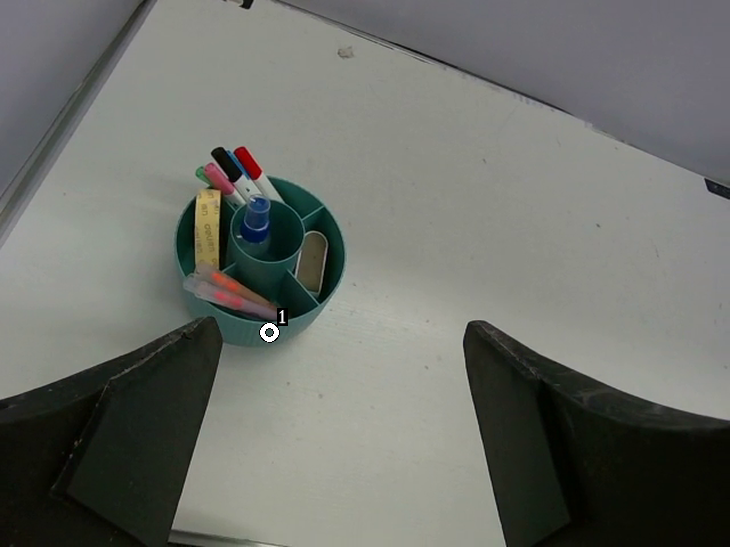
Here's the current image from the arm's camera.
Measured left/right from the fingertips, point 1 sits 7cm left.
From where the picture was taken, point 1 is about 39cm away.
